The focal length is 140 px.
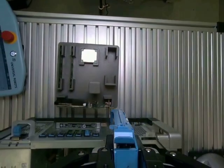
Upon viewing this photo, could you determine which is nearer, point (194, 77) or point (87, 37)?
point (87, 37)

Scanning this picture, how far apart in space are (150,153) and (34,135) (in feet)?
1.033

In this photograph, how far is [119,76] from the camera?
484 millimetres

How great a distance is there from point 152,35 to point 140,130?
340mm

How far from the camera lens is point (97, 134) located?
1.114ft

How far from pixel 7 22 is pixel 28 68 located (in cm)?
14.4

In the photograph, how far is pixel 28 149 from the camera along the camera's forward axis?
29.3cm

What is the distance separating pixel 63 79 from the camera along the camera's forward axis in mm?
450

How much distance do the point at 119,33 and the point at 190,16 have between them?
137.5cm

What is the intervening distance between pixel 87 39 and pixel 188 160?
46.0 centimetres

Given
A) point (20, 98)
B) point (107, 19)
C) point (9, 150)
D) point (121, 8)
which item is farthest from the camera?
point (121, 8)

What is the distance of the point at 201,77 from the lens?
0.515 meters

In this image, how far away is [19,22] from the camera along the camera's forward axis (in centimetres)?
45.5

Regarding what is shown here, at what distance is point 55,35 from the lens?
1.537 ft

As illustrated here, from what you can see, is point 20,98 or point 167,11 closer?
point 20,98

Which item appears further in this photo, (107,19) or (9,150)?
(107,19)

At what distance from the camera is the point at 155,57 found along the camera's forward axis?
498 mm

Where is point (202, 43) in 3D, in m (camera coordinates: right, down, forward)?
(0.348, -0.163, 0.522)

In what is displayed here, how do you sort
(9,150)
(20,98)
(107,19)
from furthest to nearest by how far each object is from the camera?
(107,19) → (20,98) → (9,150)

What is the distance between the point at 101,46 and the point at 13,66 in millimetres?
279

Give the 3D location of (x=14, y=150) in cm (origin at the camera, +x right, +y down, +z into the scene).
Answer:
(-20.8, 13.8, 29.0)

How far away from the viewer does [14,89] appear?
16.33 inches

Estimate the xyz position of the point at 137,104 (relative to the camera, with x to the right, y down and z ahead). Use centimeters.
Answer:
(8.9, 6.7, 48.7)
